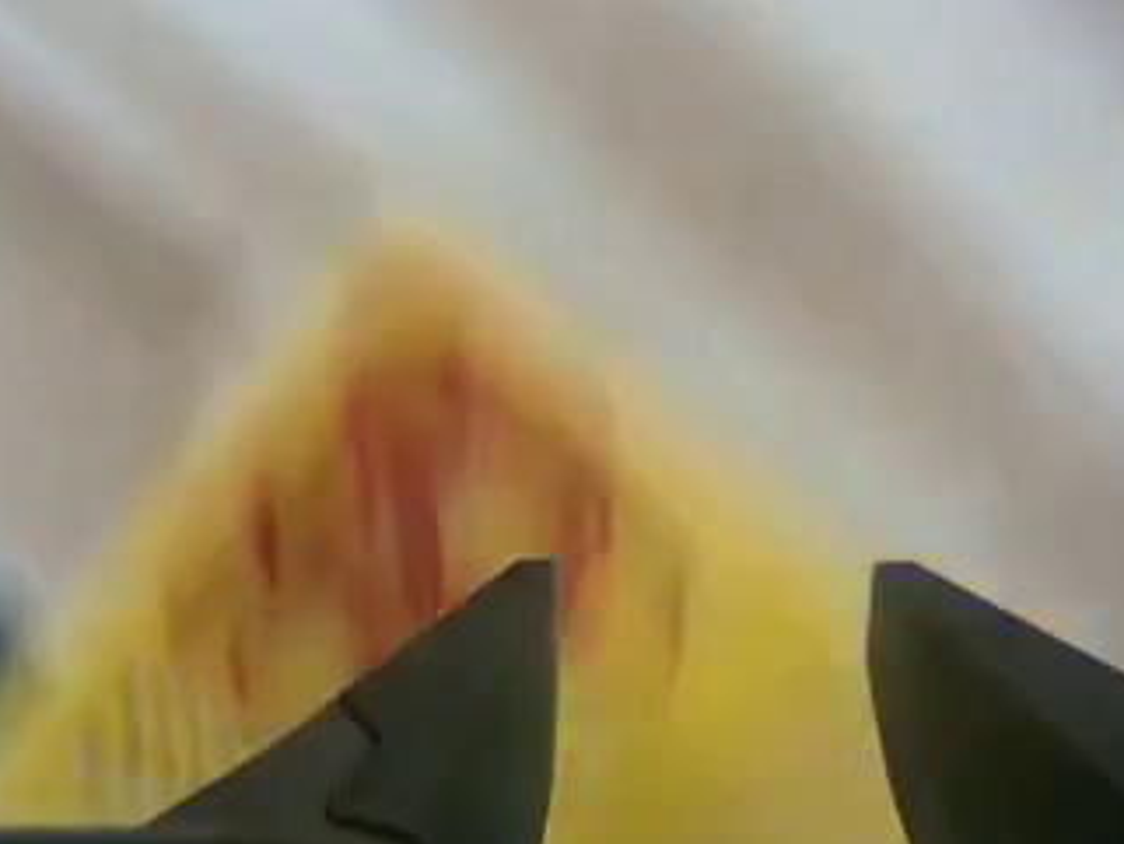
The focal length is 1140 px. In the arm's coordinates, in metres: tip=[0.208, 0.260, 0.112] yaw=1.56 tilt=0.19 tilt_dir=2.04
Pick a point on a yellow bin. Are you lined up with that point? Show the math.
Yellow bin: pixel (695, 733)
Where the gripper would land: (564, 331)
Offset right in the image ≈ 0.028 m
Offset up in the image ≈ -0.091 m
Image right, in the arm's axes = (cos(yaw), sin(yaw)) = (cos(1.56), sin(1.56)) = (0.011, 1.000)
Image up, in the arm's axes = (-sin(yaw), cos(yaw)) = (-1.000, 0.011)
Move = offset right × image right + offset up × image up = 0.028 × (0.011, 1.000) + (-0.091) × (-1.000, 0.011) = (0.091, 0.027) m
New position = tip + move = (0.208, 0.260) + (0.091, 0.027) = (0.299, 0.287) m
Distance to move = √(0.091² + 0.027²) = 0.095 m
Lined up (within 0.02 m)? 0.095 ≥ 0.02, so no
